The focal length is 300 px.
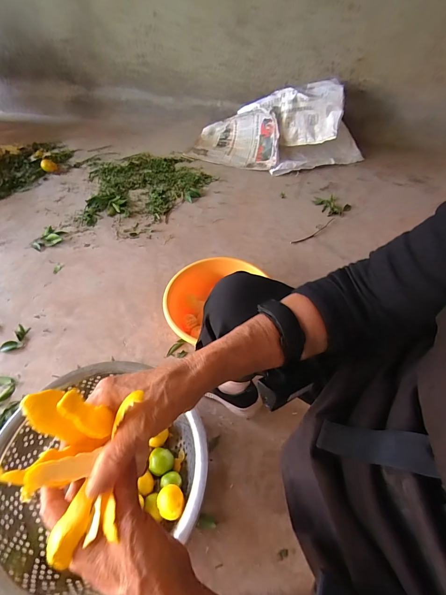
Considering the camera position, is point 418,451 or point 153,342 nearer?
point 418,451

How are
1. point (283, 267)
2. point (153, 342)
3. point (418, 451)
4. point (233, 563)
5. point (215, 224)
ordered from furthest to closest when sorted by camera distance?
1. point (215, 224)
2. point (283, 267)
3. point (153, 342)
4. point (233, 563)
5. point (418, 451)

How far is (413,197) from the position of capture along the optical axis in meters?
1.315

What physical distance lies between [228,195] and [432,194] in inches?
34.98

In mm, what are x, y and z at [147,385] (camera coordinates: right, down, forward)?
(-63, 74, 252)

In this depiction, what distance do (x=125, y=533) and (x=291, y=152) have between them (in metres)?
1.584

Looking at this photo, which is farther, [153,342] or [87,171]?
[87,171]

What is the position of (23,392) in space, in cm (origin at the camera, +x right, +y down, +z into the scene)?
(-52.8, 25.2, 79.7)

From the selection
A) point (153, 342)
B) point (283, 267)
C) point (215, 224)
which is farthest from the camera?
point (215, 224)

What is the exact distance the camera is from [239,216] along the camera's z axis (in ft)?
4.160

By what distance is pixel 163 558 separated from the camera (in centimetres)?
22.0

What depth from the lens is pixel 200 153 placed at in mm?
1594

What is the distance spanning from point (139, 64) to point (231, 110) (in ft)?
1.769

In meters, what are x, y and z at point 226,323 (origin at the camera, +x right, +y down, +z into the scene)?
(0.004, 0.034, 0.389)

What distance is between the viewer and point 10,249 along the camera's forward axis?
3.766ft

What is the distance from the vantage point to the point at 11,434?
62.0 cm

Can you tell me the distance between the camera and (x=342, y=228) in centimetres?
120.3

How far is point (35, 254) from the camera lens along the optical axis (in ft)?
3.741

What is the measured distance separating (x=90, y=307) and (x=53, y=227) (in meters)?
0.487

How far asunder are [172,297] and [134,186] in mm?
751

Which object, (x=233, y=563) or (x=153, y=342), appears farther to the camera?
(x=153, y=342)

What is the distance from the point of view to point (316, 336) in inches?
12.50

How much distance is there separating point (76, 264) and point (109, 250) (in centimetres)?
12.5
